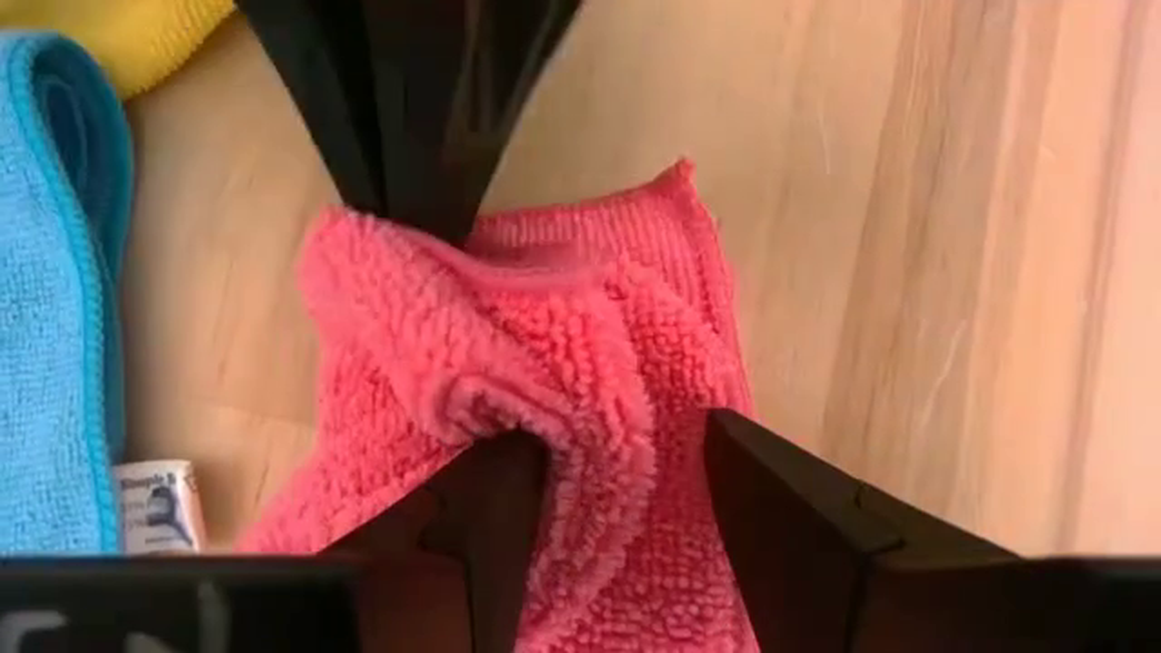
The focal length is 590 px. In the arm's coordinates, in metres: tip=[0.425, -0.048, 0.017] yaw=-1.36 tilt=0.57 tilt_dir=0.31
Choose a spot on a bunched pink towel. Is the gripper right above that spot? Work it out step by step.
Bunched pink towel: at (546, 389)
Going straight down, the gripper lands at: (636, 429)
Error right in the image ≈ -0.015 m
Error up in the image ≈ 0.006 m
Image right, in the arm's axes = (cos(yaw), sin(yaw)) = (cos(-1.36), sin(-1.36)) = (0.209, -0.978)
Image up, in the arm's axes = (-sin(yaw), cos(yaw)) = (0.978, 0.209)
Move = error right · image right + error up · image up = -0.015 · (0.209, -0.978) + 0.006 · (0.978, 0.209) = (0.003, 0.016) m
New position = tip + move = (0.425, -0.048) + (0.003, 0.016) = (0.428, -0.032) m
Length of the move = √(0.003² + 0.016²) = 0.016 m
Lined up (within 0.02 m)? 0.016 < 0.02, so yes
